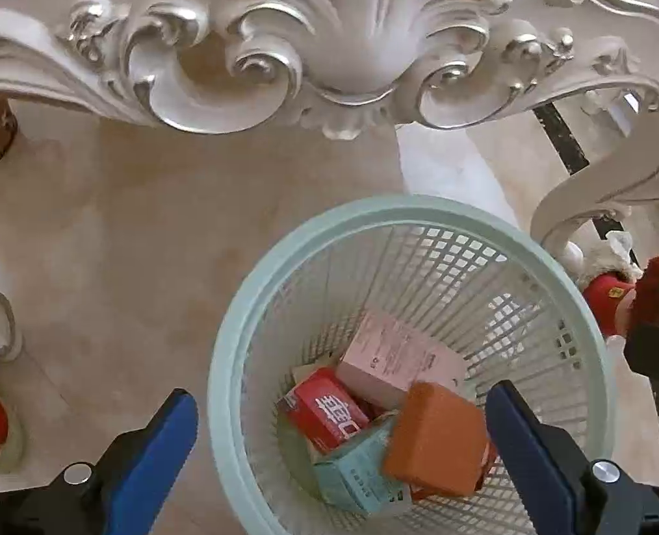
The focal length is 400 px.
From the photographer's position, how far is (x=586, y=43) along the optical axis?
0.582 feet

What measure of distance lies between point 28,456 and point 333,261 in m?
0.41

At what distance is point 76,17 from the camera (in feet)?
0.37

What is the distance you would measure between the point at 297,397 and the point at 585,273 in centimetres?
44.1

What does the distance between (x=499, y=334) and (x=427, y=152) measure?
39.5 centimetres

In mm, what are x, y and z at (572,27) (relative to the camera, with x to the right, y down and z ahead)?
(135, -138, 164)

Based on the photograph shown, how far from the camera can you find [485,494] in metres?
0.26

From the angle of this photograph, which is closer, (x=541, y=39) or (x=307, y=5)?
(x=307, y=5)

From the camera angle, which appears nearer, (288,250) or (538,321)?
(288,250)

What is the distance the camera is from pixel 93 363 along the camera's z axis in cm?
38.7

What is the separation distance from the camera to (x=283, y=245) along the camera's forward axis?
21.8 cm

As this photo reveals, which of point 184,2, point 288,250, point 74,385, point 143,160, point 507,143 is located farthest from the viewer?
point 507,143

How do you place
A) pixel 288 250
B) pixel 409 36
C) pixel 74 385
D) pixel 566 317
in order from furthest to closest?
1. pixel 74 385
2. pixel 566 317
3. pixel 288 250
4. pixel 409 36

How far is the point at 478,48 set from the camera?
0.17 metres

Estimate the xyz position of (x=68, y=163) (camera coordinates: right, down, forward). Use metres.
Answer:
(-0.389, -0.160, 0.491)

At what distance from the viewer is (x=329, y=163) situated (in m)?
0.56

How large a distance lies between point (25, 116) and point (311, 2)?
0.67 m

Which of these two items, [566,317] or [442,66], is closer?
[442,66]

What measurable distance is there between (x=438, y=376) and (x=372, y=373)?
0.201 ft

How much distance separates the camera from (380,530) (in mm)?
270

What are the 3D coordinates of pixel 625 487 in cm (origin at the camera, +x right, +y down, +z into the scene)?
(6.1, 4.4, 5.5)

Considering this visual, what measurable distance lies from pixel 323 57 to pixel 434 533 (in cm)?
31.6

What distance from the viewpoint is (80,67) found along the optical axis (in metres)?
0.13
